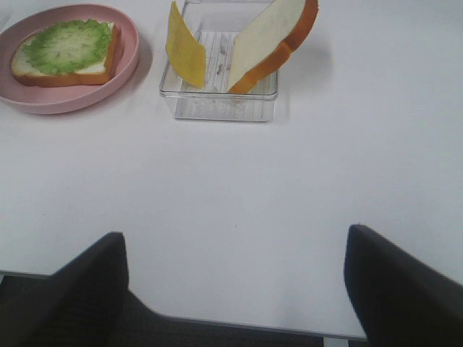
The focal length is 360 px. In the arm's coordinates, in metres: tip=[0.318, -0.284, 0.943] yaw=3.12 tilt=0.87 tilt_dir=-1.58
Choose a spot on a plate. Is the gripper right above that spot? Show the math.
Plate: at (34, 99)
Spot straight below the gripper: (230, 320)
Error right in the picture ≈ -0.248 m
Error up in the picture ≈ 0.266 m
Picture right, in the arm's axes = (cos(yaw), sin(yaw)) = (cos(3.12), sin(3.12)) = (-1.000, 0.022)
Picture up, in the arm's axes = (-sin(yaw), cos(yaw)) = (-0.022, -1.000)
Move = error right × picture right + error up × picture up = -0.248 × (-1.000, 0.022) + 0.266 × (-0.022, -1.000) = (0.242, -0.271) m
New position = tip + move = (0.318, -0.284) + (0.242, -0.271) = (0.560, -0.555) m
Length of the move = √(0.242² + (-0.271)²) = 0.363 m
Lined up (within 0.02 m)? 0.363 ≥ 0.02, so no
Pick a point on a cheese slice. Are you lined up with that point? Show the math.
Cheese slice: at (185, 52)
Spot straight below the gripper: (230, 320)
Error right in the picture ≈ -0.054 m
Error up in the picture ≈ 0.310 m
Picture right, in the arm's axes = (cos(yaw), sin(yaw)) = (cos(3.12), sin(3.12)) = (-1.000, 0.022)
Picture up, in the arm's axes = (-sin(yaw), cos(yaw)) = (-0.022, -1.000)
Move = error right × picture right + error up × picture up = -0.054 × (-1.000, 0.022) + 0.310 × (-0.022, -1.000) = (0.047, -0.311) m
New position = tip + move = (0.318, -0.284) + (0.047, -0.311) = (0.365, -0.595) m
Length of the move = √(0.047² + (-0.311)²) = 0.315 m
Lined up (within 0.02 m)? 0.315 ≥ 0.02, so no
